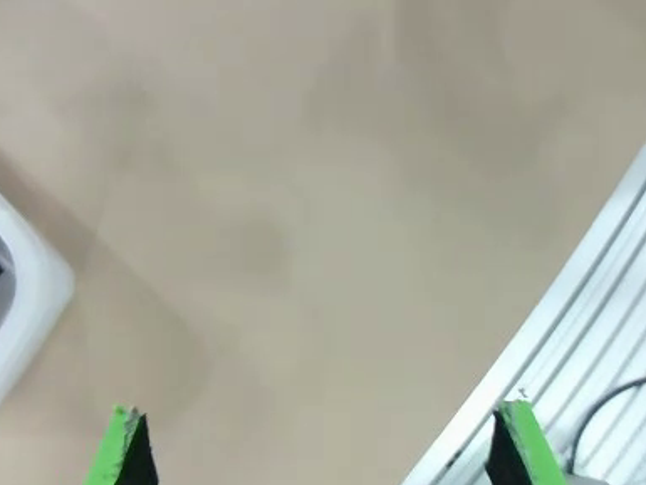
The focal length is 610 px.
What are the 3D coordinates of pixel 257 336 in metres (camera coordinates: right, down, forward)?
(-0.044, 0.063, 0.406)

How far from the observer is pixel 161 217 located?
16.13 inches

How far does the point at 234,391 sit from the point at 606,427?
0.39 m

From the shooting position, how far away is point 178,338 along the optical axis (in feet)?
1.33

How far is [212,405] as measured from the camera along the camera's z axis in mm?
402

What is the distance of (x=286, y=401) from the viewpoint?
40.3cm

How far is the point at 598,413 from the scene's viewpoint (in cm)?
55.3

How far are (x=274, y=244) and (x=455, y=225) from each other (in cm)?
12.5

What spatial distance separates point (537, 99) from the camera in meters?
0.42

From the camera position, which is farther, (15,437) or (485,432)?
(485,432)

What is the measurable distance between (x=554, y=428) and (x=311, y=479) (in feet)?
0.93

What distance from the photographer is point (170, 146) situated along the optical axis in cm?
41.3

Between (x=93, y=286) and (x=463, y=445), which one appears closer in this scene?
(x=93, y=286)

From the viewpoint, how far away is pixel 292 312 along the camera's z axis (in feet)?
1.34

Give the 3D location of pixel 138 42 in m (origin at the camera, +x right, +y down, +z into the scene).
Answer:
(-0.135, -0.148, 0.418)

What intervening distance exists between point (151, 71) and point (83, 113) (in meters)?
0.06

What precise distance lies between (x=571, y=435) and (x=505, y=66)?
0.36 meters

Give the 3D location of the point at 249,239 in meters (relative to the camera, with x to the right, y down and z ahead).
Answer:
(-0.050, -0.002, 0.410)

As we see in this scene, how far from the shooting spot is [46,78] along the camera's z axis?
415 mm

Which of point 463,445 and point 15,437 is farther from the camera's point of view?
point 463,445

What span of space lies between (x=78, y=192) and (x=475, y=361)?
30.5 centimetres
